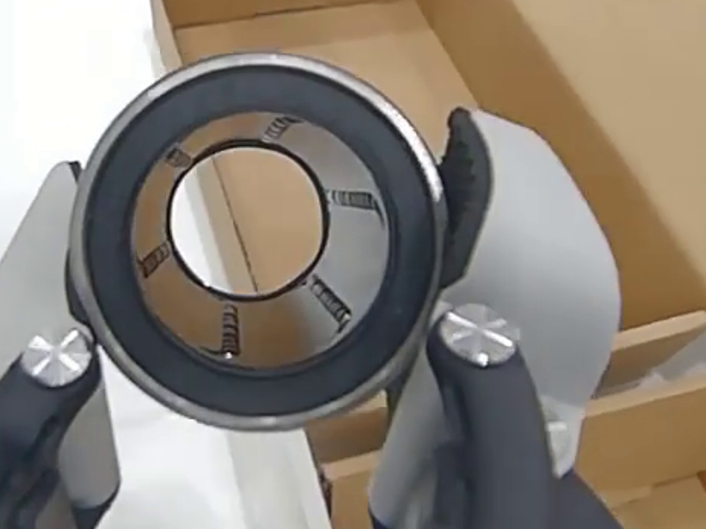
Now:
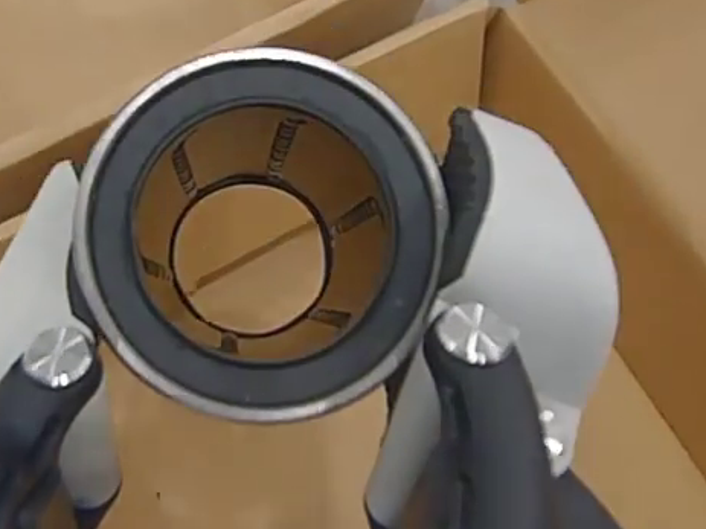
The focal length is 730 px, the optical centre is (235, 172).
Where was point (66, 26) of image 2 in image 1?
hidden
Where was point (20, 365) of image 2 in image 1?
on the gripper
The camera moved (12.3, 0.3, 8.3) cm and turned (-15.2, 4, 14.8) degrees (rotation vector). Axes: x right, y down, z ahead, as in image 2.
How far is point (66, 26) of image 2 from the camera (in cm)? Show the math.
Match in image 1: hidden, so can't triangulate
Depth by eye ≈ 32.2 cm
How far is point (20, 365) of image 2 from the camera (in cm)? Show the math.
Match in image 1: it moves with the camera, so can't triangulate
Depth by eye ≈ 8.7 cm
